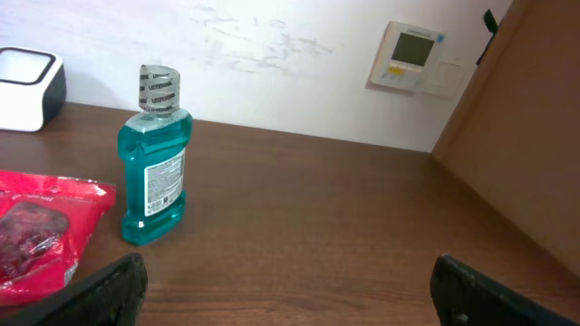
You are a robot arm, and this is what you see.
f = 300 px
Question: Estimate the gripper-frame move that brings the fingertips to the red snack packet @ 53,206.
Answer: Go 21.7 centimetres left, 7.7 centimetres down and 15.3 centimetres forward.

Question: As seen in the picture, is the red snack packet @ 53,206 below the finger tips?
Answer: No.

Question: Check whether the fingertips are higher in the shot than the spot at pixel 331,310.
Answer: Yes.

